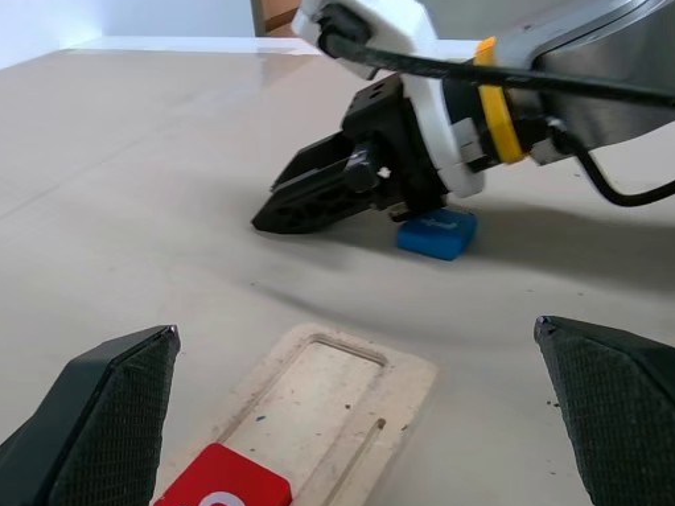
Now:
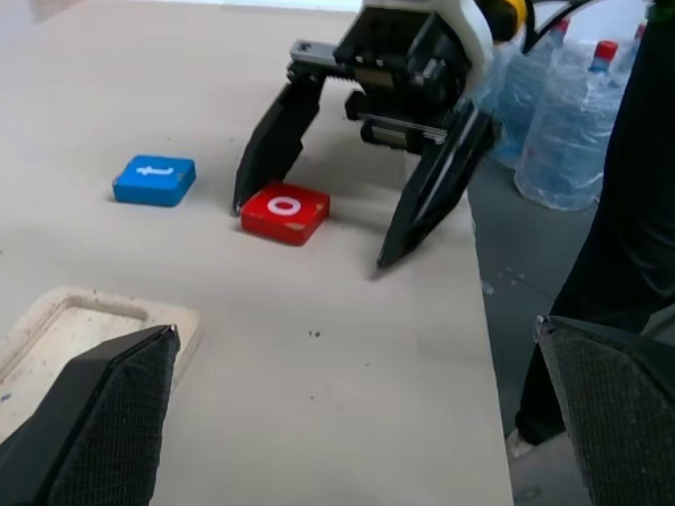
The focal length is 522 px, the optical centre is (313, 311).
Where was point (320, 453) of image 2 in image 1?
out of view
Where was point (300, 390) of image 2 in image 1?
[540, 462]
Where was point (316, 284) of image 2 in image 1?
hidden
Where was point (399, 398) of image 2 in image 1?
hidden
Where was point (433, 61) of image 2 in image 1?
moved
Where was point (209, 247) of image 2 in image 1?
[442, 299]
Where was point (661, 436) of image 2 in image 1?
on the gripper
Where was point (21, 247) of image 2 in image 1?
[272, 282]
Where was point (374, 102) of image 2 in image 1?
moved
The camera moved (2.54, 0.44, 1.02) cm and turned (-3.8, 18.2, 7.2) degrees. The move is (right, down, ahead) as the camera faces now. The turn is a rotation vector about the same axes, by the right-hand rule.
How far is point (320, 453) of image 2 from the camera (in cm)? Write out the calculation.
Match in image 1: out of view, so can't triangulate
Estimated depth ≈ 14.9 cm
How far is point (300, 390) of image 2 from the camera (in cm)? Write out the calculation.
Match in image 1: (540, 462)
Lens distortion: small
With the camera's turn undone = (540, 462) rotated by (3.8, -18.2, -7.2) degrees = (373, 397)
Parallax in x = 373 − 300 = 73 px
Pixels from centre = 373 − 313 = 60 px
Depth = (focal length × move right − pixels from centre × move ahead) / parallax = (522 × 2.54 − 60 × 1.02) / 73 = (1325.88 − 61.2) / 73 = 1264.68 / 73 = 17.3 cm
